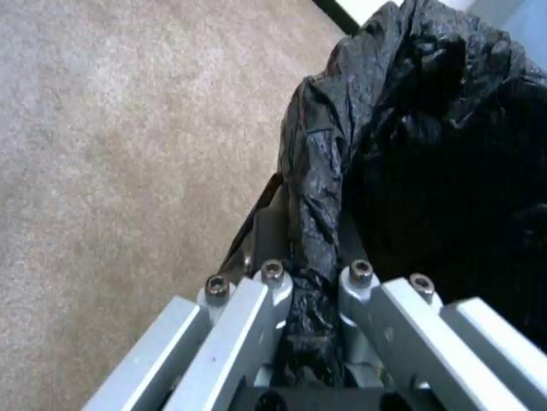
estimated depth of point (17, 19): 38 cm.
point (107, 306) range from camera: 33 cm.
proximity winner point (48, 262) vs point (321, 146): Point (321, 146).
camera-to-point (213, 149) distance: 50 cm.
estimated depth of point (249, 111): 60 cm.
